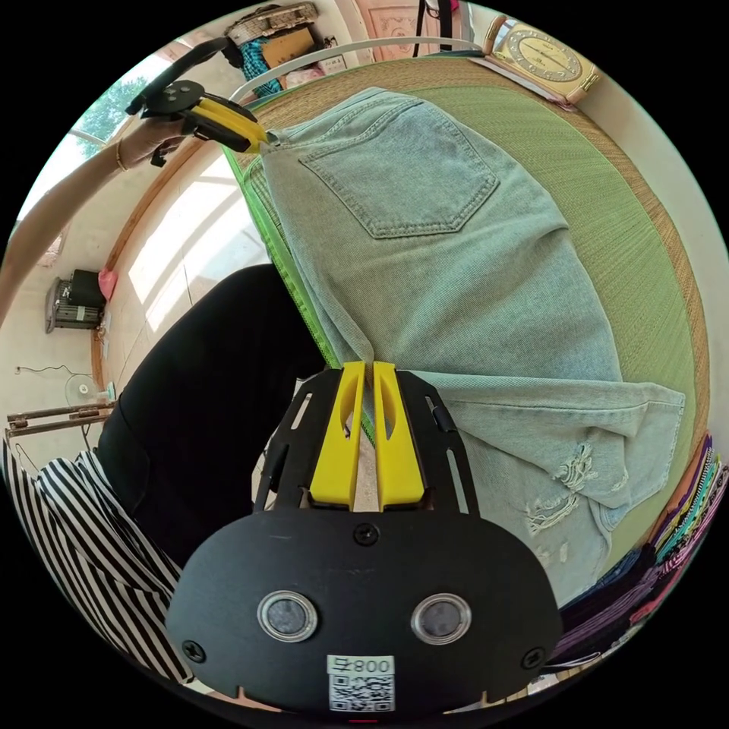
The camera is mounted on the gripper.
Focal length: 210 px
<question>What's the range from the camera to the point at <297, 456>?
1) 2.7 inches 2) 3.9 inches 3) 5.6 inches 4) 1.9 inches</question>
<answer>1</answer>
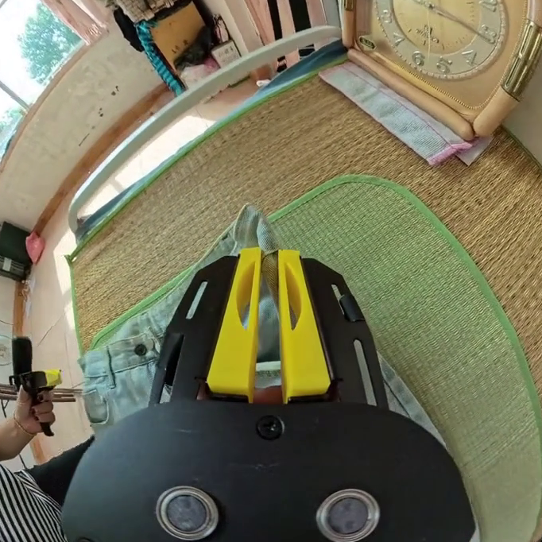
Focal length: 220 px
<question>What's the range from the camera to the point at <216, 106>?
1) 46.1 inches 2) 27.7 inches 3) 16.7 inches</question>
<answer>1</answer>
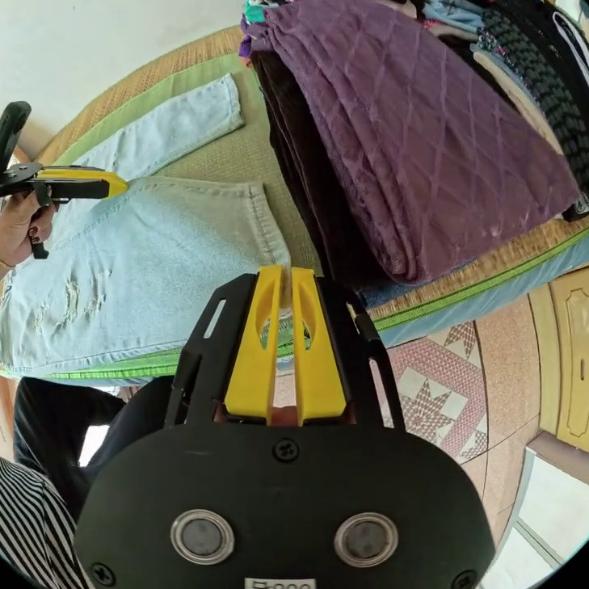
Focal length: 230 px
<question>What's the range from the camera to the point at <346, 402>?
1) 4.6 inches 2) 1.4 inches 3) 2.5 inches</question>
<answer>3</answer>
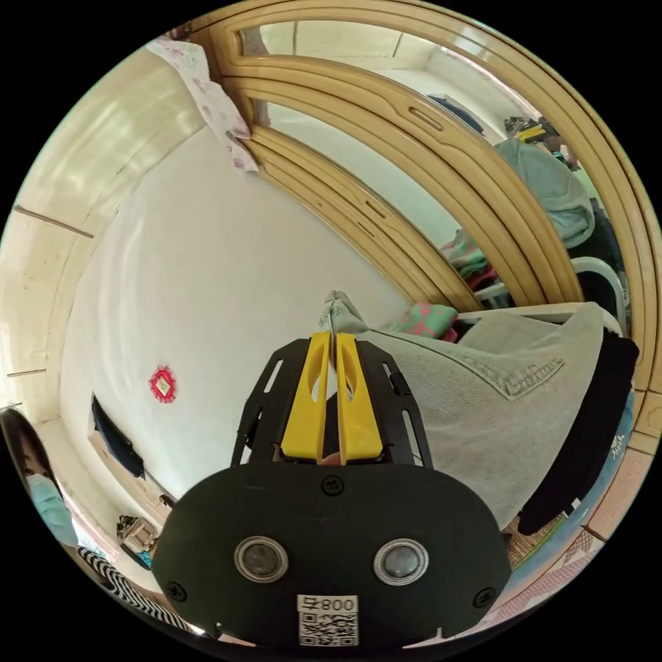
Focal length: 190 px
<question>What's the range from the camera to the point at <178, 314>?
1) 19.0 inches 2) 60.8 inches 3) 34.0 inches</question>
<answer>3</answer>
